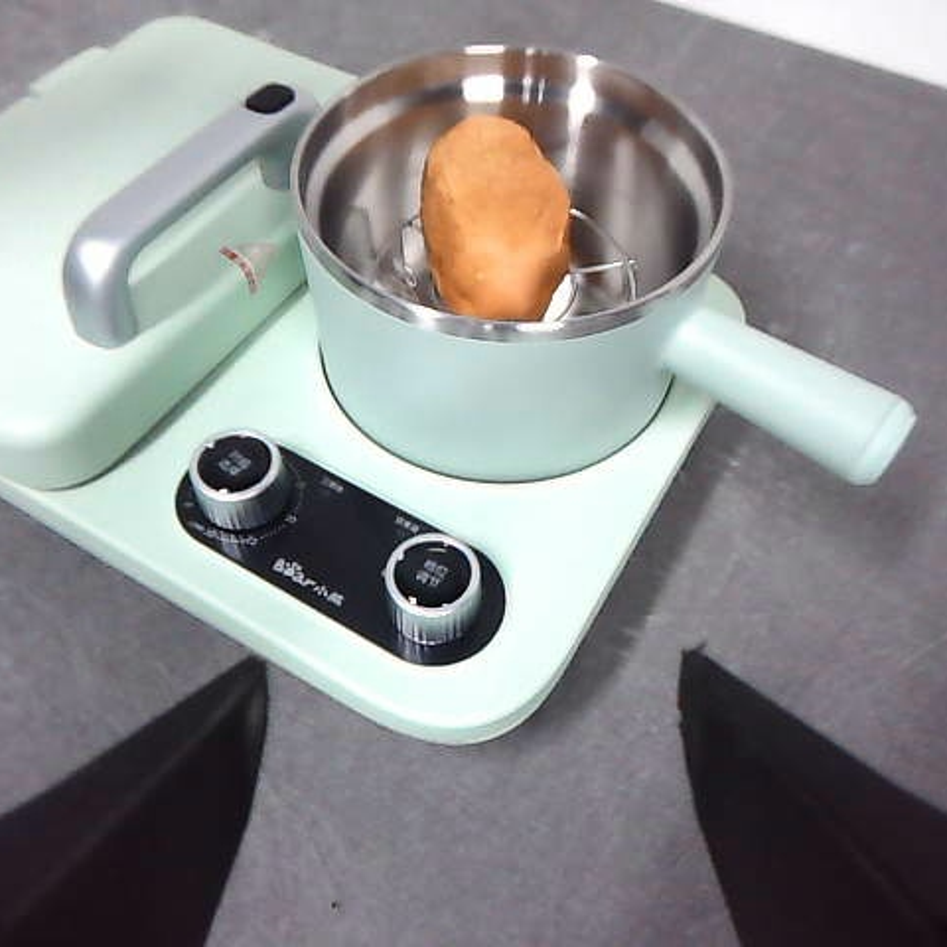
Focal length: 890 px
What's the distance between the gripper's fingertips and the orange-brown crusty potato?
Options: 40.8 centimeters | 6.4 centimeters | 11.8 centimeters | 22.0 centimeters
-> 22.0 centimeters
